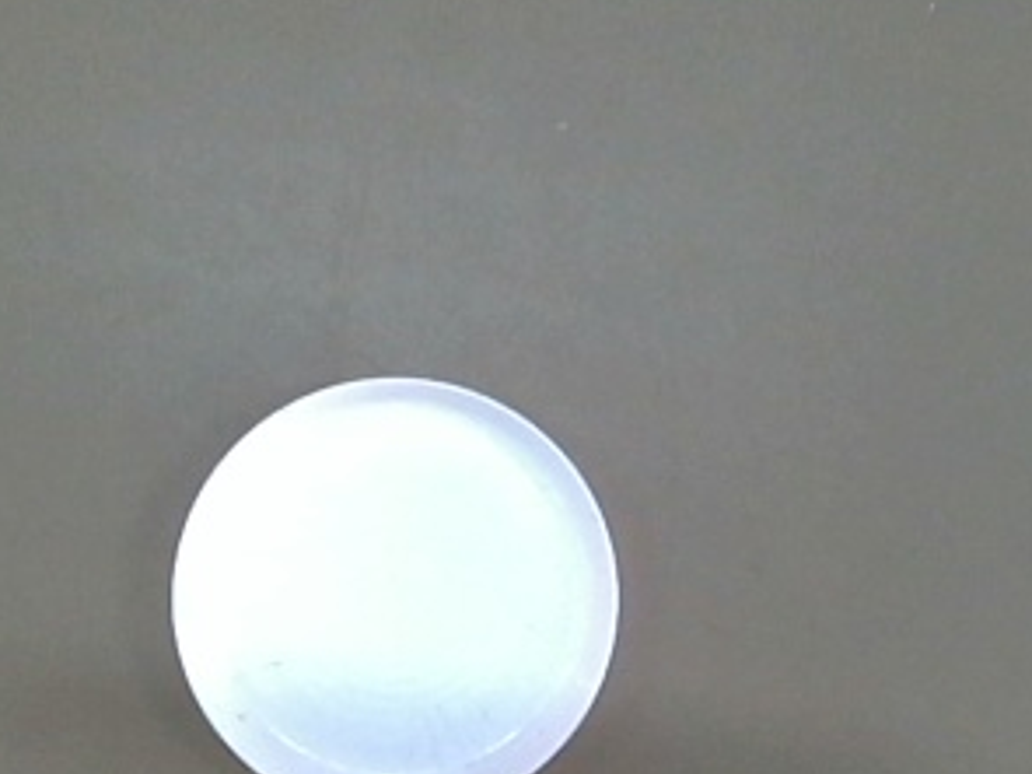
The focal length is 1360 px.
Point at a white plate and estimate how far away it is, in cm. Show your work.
Location: (400, 604)
Endpoints: (173, 600), (617, 600)
Size in pixels = 617 - 173 = 444 px
Physical size ≈ 18.4 cm
Distance = focal length * physical size / size in pixels = 1360 * 18.4 / 444 = 56.4 cm
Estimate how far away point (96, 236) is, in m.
0.566
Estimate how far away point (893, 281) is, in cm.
56.5
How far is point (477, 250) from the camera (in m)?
0.565
